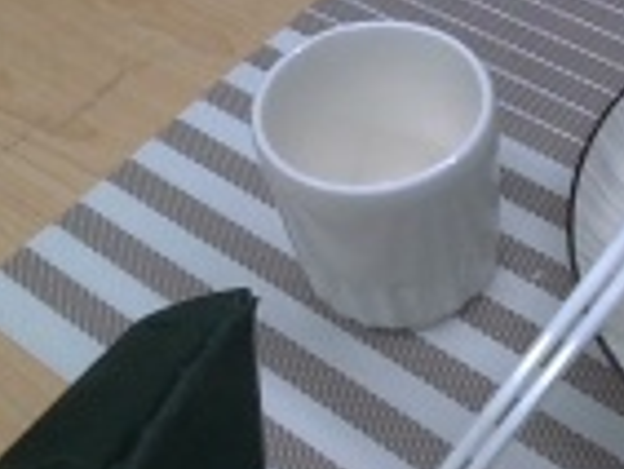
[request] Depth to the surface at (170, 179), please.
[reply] around 13.5 inches
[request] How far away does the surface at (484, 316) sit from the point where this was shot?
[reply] around 11.2 inches
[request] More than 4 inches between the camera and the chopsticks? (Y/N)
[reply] Y
